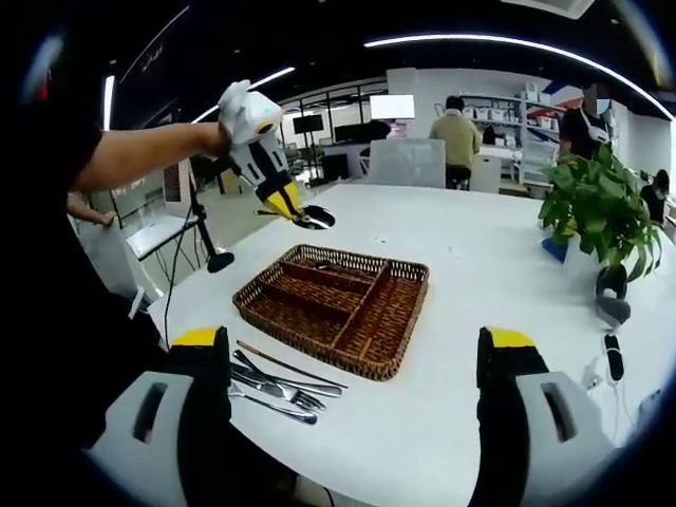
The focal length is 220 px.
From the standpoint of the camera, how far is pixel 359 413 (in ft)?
0.754

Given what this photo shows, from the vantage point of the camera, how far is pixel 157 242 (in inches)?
19.71

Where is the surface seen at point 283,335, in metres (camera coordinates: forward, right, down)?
(0.351, -0.116, 0.175)

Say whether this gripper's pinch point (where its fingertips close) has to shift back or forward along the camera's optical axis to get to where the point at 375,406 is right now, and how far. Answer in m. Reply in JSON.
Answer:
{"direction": "forward", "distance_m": 0.112}

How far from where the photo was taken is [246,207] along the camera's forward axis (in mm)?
3816

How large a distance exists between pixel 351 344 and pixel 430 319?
0.160 m

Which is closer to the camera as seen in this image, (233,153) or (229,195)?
(233,153)

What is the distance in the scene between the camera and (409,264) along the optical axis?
1.541 feet

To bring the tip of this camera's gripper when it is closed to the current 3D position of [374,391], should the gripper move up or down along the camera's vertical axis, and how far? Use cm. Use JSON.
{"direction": "down", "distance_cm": 17.0}

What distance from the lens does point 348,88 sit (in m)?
4.809

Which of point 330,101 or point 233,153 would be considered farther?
point 330,101

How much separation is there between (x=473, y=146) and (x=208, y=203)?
5.316 meters

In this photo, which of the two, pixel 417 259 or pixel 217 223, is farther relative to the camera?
pixel 217 223

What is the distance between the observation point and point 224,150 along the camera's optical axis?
0.265 meters

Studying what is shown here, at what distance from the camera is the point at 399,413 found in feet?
0.729

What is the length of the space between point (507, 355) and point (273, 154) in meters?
0.337

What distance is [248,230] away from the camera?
292.1cm

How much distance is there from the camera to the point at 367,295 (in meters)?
0.402

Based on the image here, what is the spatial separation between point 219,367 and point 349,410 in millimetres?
253

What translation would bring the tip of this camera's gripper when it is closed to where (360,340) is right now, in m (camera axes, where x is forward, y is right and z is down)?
(0.226, 0.008, 0.126)

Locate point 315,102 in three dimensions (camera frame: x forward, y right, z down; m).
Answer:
(5.101, -0.906, -3.498)

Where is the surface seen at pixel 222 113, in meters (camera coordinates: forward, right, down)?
(0.224, -0.166, -0.159)

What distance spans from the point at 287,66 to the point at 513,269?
4990 millimetres

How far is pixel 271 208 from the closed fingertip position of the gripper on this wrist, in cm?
23.1

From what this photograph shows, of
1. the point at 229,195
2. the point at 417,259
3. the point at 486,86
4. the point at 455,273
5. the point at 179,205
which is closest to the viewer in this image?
the point at 455,273

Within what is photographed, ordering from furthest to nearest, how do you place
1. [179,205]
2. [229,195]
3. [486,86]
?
[229,195] > [486,86] > [179,205]

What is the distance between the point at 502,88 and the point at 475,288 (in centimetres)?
507.3
